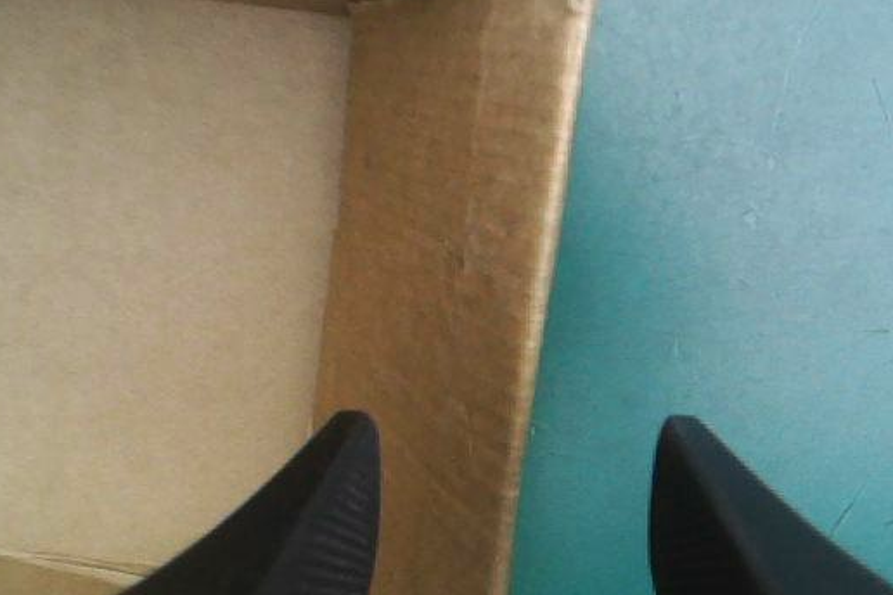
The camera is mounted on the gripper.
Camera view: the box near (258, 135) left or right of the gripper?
The box? left.
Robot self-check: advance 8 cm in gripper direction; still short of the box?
yes
